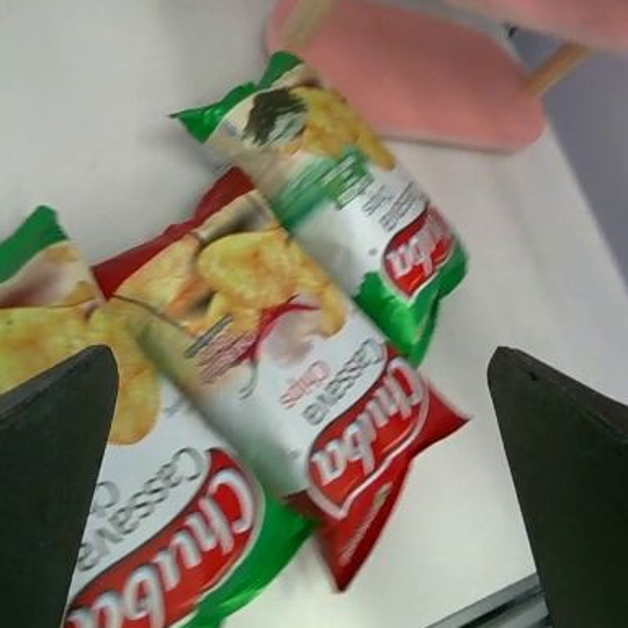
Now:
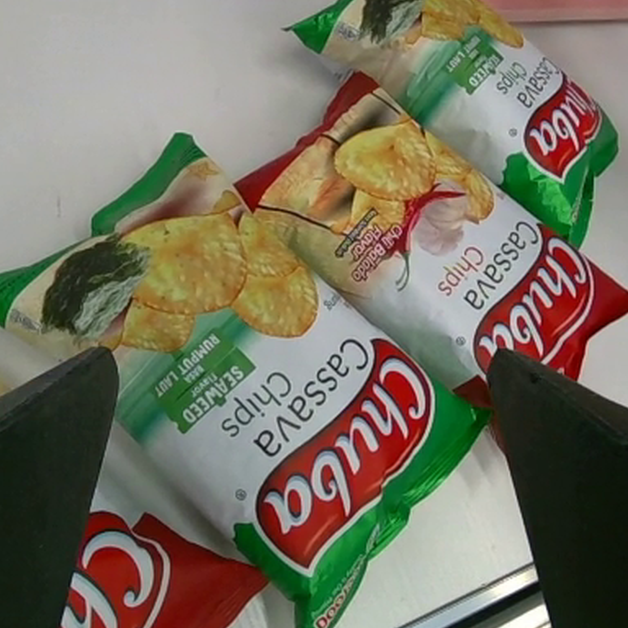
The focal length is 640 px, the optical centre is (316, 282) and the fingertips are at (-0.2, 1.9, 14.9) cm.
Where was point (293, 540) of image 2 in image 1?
out of view
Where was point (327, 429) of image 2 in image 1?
[148, 543]
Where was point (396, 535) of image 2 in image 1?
out of view
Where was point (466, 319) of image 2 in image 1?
[303, 433]
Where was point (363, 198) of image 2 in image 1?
[221, 302]
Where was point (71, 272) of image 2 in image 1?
out of view
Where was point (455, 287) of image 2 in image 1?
[296, 400]
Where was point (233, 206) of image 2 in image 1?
[86, 300]
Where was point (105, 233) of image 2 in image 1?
out of view
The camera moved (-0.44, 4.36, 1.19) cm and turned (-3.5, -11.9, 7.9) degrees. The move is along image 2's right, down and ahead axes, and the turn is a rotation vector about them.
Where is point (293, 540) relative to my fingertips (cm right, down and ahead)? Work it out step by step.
Match in image 1: out of view, so can't triangulate
Depth by eye ≈ 31.4 cm
Right of the camera = (x - centre x) * depth / focal length = (293 - 316) * 31.4 / 640 = -1.1 cm
Down from the camera = (y - centre y) * depth / focal length = (540 - 282) * 31.4 / 640 = 12.7 cm
From the fingertips = (right, down, depth) - fingertips = (-1.1, 12.7, 31.4) - (-0.2, 1.9, 14.9) = (-0.9, 10.8, 16.5) cm
Would closing now pinch that exact spot? no
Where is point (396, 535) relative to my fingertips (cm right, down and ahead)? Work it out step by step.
Match in image 1: out of view, so can't triangulate
Depth by eye ≈ 36.6 cm
Right of the camera = (x - centre x) * depth / focal length = (396 - 316) * 36.6 / 640 = 4.6 cm
Down from the camera = (y - centre y) * depth / focal length = (535 - 282) * 36.6 / 640 = 14.5 cm
From the fingertips = (right, down, depth) - fingertips = (4.6, 14.5, 36.6) - (-0.2, 1.9, 14.9) = (4.8, 12.6, 21.7) cm
Would closing now pinch that exact spot? no
